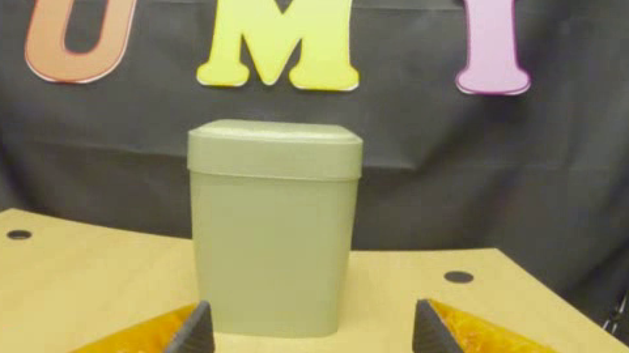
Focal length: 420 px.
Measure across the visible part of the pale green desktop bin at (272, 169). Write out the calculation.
True size ≈ 18.3 cm
Edge pixels: (193, 225), (351, 233)
Size in the image = √((351 − 193)² + (233 − 225)²) = 158 px
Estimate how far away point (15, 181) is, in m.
0.805
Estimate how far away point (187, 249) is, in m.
0.739
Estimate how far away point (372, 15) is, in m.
0.857
